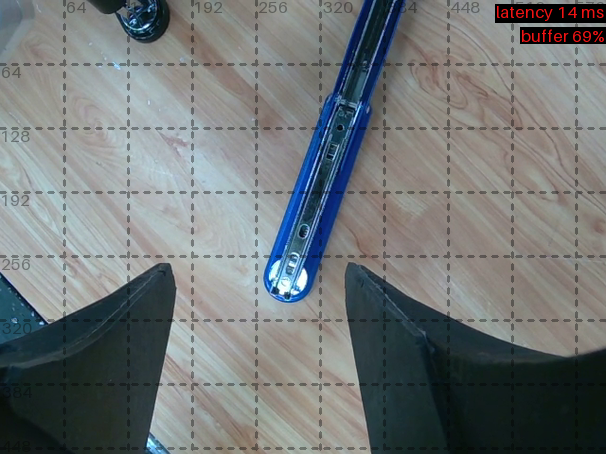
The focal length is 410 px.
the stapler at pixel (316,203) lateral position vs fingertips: 4.4 cm to the right
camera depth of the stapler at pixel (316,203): 26.9 cm
